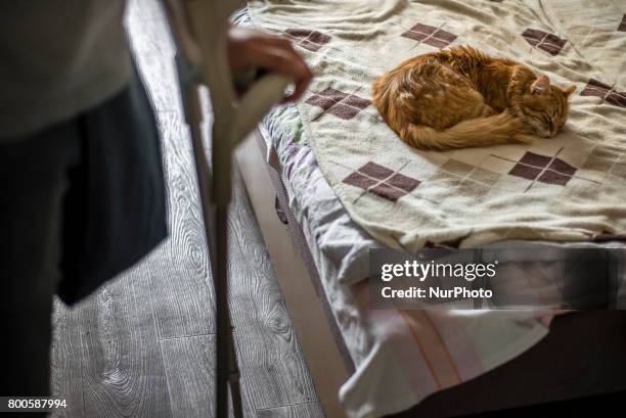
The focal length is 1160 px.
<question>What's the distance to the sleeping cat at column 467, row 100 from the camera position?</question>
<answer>Looks like 95.5 inches.</answer>
